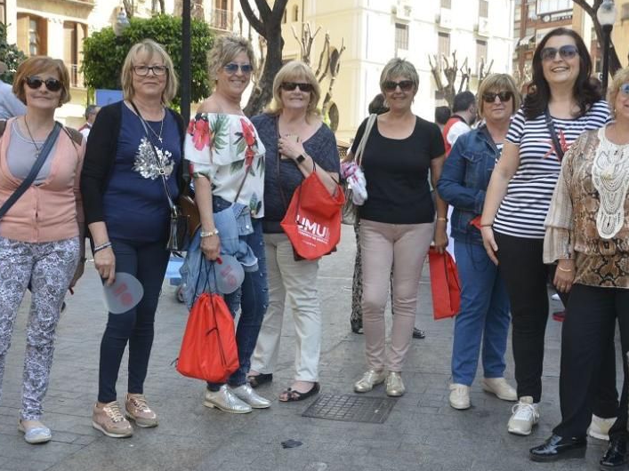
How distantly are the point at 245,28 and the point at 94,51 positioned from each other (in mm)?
18383

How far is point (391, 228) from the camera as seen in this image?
4837 millimetres

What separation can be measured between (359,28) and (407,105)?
48.1 m

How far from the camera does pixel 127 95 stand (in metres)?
4.19

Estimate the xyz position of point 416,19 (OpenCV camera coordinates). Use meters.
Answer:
(6.96, -14.68, 54.71)

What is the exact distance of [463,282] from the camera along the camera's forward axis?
4646 millimetres

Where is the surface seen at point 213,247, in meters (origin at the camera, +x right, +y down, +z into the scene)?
(-0.53, 0.06, 4.26)

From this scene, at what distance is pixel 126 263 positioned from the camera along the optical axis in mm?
4096

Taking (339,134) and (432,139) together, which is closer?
(432,139)

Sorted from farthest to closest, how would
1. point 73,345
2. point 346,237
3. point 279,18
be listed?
point 346,237 → point 279,18 → point 73,345

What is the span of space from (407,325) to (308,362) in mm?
647

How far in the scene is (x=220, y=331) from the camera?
14.0 feet

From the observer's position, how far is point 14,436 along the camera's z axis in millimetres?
4131

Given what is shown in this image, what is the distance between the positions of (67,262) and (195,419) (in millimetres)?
1098

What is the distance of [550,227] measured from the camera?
12.5 ft

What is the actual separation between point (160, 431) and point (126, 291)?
2.54ft

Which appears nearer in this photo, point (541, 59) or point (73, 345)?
point (541, 59)

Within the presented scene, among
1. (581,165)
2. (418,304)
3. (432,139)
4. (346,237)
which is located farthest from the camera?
(346,237)

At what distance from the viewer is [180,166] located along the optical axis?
429cm

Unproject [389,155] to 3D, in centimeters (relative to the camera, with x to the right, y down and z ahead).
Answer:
(44, -48, 479)

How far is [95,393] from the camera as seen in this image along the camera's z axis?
487cm

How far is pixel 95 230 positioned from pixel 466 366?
219cm

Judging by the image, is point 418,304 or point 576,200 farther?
point 418,304
